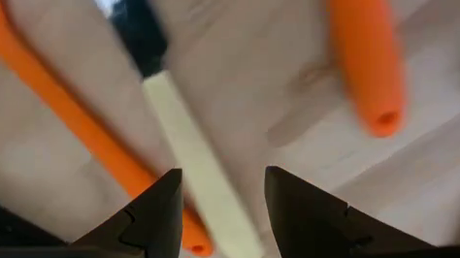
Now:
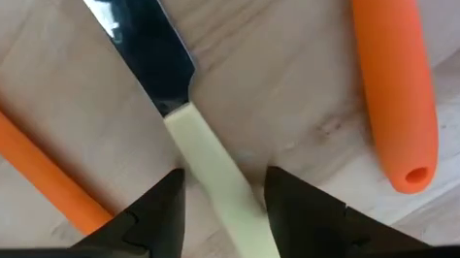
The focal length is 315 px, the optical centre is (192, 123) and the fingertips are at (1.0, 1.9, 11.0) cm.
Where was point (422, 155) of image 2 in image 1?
[391, 101]
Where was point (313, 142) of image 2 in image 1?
[297, 91]
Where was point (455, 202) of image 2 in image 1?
[430, 146]
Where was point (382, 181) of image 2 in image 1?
[359, 128]
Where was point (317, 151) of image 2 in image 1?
[301, 100]
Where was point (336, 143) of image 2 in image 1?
[316, 93]
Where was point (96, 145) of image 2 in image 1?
[115, 91]
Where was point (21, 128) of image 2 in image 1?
[56, 76]
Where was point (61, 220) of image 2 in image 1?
[87, 159]
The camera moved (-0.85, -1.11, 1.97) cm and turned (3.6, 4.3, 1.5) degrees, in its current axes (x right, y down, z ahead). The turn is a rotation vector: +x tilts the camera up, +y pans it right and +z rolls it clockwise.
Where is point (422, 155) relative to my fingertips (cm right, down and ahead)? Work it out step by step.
In image 1: (391, 101)
Lens distortion: small
With the camera's turn undone = (391, 101) rotated by (-3.6, -4.3, -1.5) degrees = (359, 117)
Parallax in x = 359 - 422 = -63 px
Pixels from centre = 359 - 192 = 167 px
Depth = (focal length * move right - pixels from centre * move ahead) / parallax = (315 * (-0.85) - 167 * 1.97) / (-63) = (-267.75 - 328.99) / (-63) = -596.74 / (-63) = 9.5 cm
Right of the camera = (x - centre x) * depth / focal length = (422 - 192) * 9.5 / 315 = 6.9 cm
Down from the camera = (y - centre y) * depth / focal length = (155 - 123) * 9.5 / 315 = 1.0 cm
From the fingertips = (right, down, depth) - fingertips = (6.9, 1.0, 9.5) - (1.0, 1.9, 11.0) = (5.9, -0.9, -1.5) cm
Between the fingers? no
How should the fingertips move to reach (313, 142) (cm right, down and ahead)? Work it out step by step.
In image 1: (297, 91)
Lens distortion: small
With the camera's turn undone = (297, 91) rotated by (-3.6, -4.3, -1.5) degrees = (270, 109)
Parallax in x = 270 - 313 = -43 px
Pixels from centre = 270 - 192 = 78 px
Depth = (focal length * move right - pixels from centre * move ahead) / parallax = (315 * (-0.85) - 78 * 1.97) / (-43) = (-267.75 - 153.66) / (-43) = -421.41 / (-43) = 9.8 cm
Right of the camera = (x - centre x) * depth / focal length = (313 - 192) * 9.8 / 315 = 3.8 cm
Down from the camera = (y - centre y) * depth / focal length = (142 - 123) * 9.8 / 315 = 0.6 cm
From the fingertips = (right, down, depth) - fingertips = (3.8, 0.6, 9.8) - (1.0, 1.9, 11.0) = (2.8, -1.3, -1.2) cm
Between the fingers? maybe
